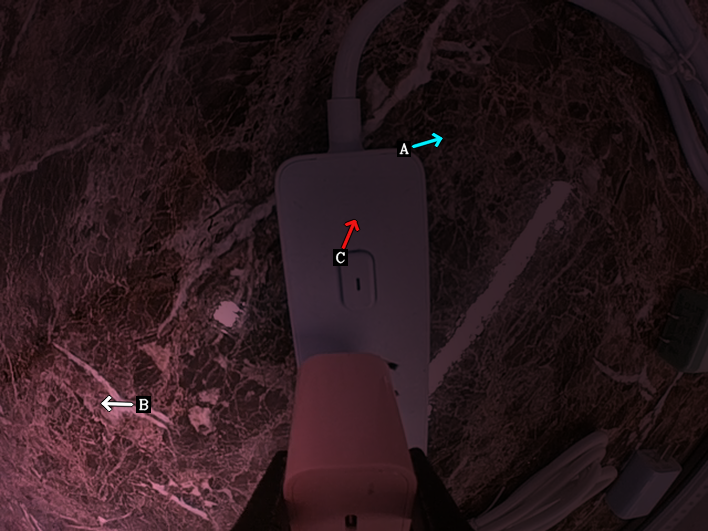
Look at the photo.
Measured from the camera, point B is 15.5 cm away.
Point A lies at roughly 12.9 cm from the camera.
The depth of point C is 10.8 cm.
